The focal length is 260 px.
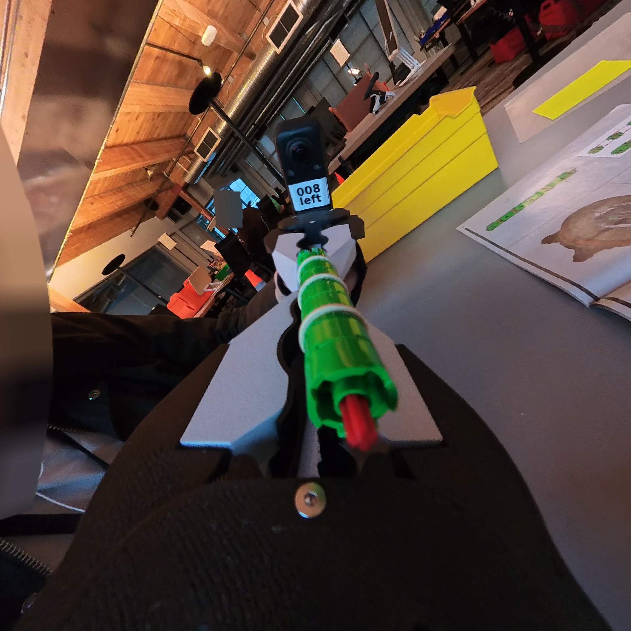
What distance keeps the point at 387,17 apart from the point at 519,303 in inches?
77.87

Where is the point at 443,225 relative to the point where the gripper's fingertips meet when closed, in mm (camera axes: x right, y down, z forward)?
(177, -110, 209)

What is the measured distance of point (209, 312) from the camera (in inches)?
112.28

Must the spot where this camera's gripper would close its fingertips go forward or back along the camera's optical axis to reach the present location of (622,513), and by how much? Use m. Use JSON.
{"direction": "back", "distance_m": 0.045}

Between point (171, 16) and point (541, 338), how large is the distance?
4932 mm

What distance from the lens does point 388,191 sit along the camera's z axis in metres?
0.378

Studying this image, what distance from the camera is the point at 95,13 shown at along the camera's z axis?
211.1 centimetres

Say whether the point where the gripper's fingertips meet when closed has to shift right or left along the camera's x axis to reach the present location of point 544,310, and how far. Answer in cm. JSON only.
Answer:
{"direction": "right", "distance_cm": 16.3}

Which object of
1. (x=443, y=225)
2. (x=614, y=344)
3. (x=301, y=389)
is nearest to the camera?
(x=614, y=344)

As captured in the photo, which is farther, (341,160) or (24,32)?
(24,32)

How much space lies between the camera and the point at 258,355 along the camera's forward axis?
0.090 meters

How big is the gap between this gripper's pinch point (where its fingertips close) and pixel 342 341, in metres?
0.102

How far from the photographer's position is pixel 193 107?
7.752 ft

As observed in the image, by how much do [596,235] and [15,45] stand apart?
3917 mm

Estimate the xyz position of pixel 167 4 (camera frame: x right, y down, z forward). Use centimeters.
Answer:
(-167.6, -353.3, 300.3)

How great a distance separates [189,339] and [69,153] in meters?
3.961

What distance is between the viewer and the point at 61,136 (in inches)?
107.65

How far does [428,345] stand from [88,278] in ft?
20.384

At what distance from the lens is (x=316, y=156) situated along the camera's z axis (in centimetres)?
24.9

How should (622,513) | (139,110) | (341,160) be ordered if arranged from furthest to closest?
1. (139,110)
2. (341,160)
3. (622,513)

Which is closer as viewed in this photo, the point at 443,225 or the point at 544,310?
the point at 544,310

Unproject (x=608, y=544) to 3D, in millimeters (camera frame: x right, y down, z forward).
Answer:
(117, 92, 106)

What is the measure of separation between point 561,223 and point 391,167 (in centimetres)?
21.0

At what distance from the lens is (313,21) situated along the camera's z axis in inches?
190.11

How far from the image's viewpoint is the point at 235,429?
6.7 centimetres

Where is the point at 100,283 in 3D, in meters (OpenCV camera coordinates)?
(-3.982, -0.593, 4.901)

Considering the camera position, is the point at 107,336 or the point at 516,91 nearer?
the point at 107,336
